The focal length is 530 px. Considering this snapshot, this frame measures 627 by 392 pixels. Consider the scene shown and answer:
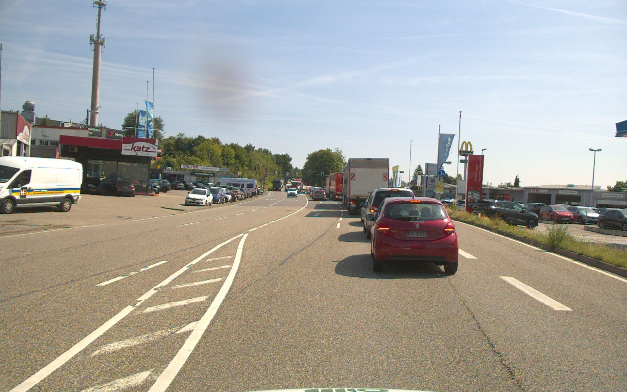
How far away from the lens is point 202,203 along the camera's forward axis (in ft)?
148

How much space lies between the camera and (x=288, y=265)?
446 inches

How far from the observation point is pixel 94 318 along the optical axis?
21.3ft

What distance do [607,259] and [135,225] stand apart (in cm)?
1860

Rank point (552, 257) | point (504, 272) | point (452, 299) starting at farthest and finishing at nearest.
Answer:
point (552, 257), point (504, 272), point (452, 299)

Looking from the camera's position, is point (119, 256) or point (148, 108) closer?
point (119, 256)

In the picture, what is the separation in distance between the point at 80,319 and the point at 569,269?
963 cm

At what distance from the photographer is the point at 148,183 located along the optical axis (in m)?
53.0

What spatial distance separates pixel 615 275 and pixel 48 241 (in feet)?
50.1

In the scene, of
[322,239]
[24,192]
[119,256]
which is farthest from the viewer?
[24,192]

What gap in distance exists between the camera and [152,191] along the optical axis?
55.2m

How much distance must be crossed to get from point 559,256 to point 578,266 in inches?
78.6

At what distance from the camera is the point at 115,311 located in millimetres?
6835

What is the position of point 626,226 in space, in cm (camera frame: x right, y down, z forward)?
(2081, 219, 3566)

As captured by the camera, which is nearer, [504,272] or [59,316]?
[59,316]

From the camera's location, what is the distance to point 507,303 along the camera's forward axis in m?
7.65

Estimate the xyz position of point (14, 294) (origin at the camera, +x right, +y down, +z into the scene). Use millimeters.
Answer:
(-4527, 1447, 7852)

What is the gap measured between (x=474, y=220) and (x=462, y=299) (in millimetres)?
21877

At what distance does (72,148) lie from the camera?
49678 millimetres

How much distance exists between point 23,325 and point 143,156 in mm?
43461

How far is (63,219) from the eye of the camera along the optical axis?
951 inches

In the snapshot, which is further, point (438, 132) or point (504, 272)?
point (438, 132)

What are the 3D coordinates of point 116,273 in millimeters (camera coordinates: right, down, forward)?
(-3780, 1443, 9862)
